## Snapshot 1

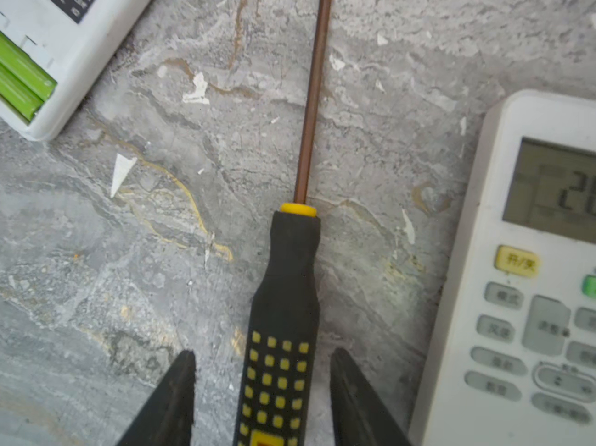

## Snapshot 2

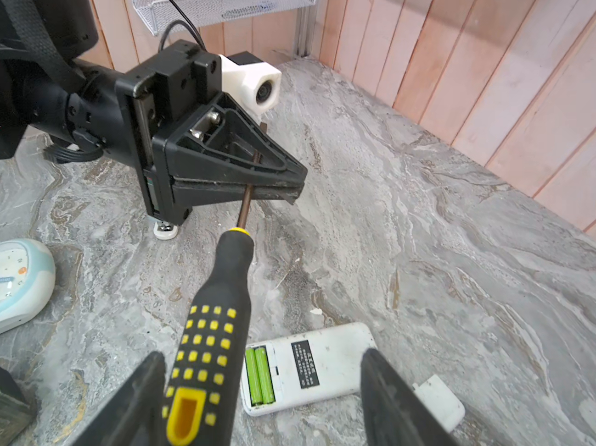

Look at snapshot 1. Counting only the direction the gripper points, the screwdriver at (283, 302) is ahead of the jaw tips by 0.018 meters.
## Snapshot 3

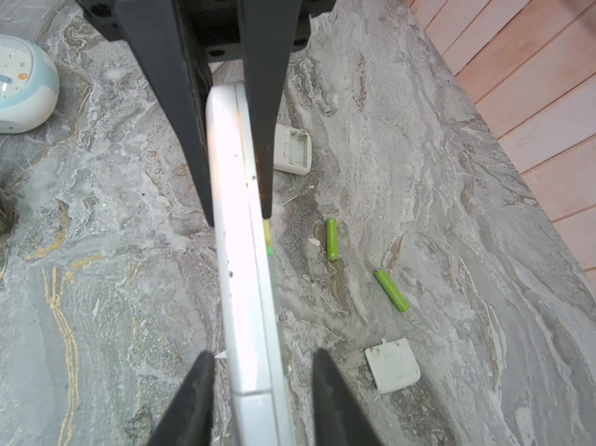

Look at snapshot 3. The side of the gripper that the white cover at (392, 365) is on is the right.
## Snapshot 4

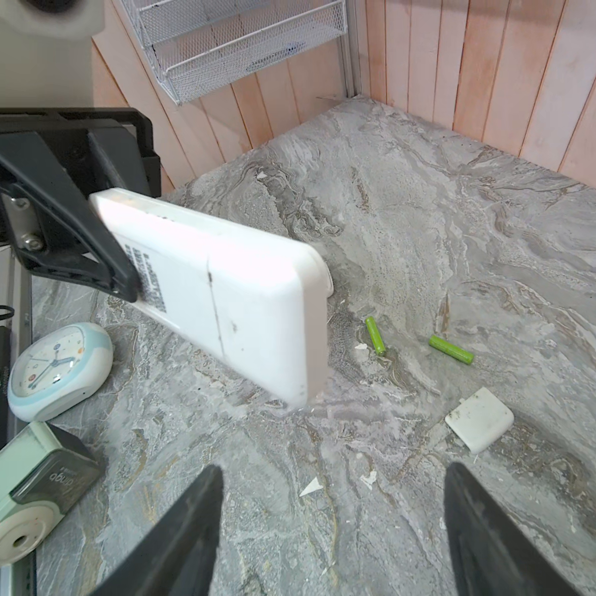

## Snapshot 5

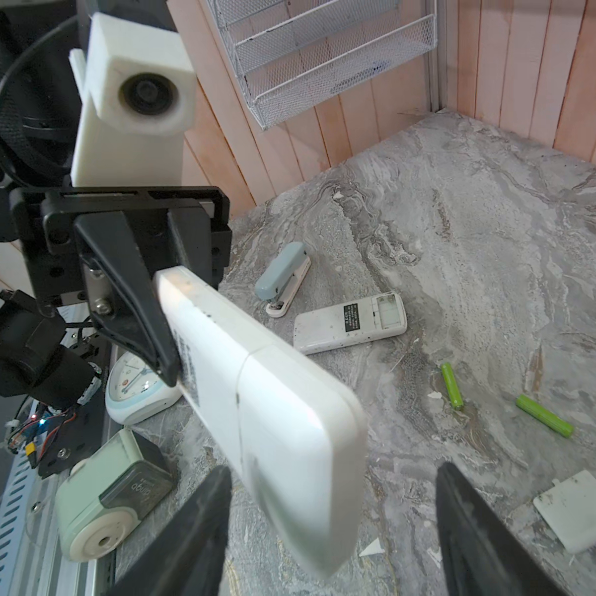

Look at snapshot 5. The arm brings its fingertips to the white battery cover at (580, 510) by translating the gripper 0.179 meters right, 0.149 meters down and 0.082 meters forward.
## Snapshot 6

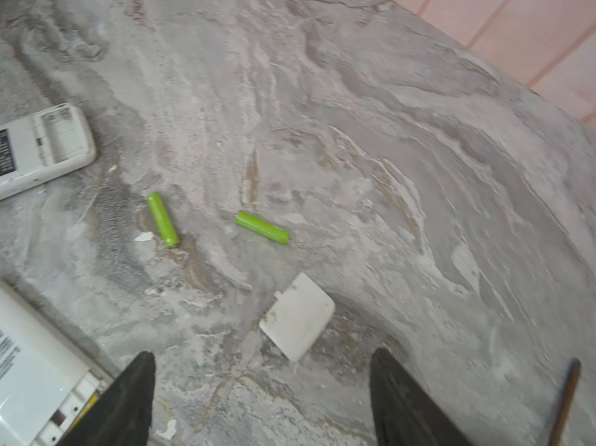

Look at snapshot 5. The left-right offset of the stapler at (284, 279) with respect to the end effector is 0.058 meters left.
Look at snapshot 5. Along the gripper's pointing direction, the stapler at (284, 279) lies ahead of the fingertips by 0.336 meters.
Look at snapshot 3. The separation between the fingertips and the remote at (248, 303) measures 0.022 meters.
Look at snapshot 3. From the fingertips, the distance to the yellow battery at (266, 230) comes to 0.039 meters.
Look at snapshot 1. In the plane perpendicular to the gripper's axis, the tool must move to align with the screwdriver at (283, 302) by 0.009 meters right and 0.006 meters up.
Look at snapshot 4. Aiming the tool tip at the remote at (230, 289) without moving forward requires 0.031 meters left and 0.040 meters up.
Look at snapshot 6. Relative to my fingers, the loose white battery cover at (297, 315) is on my right.
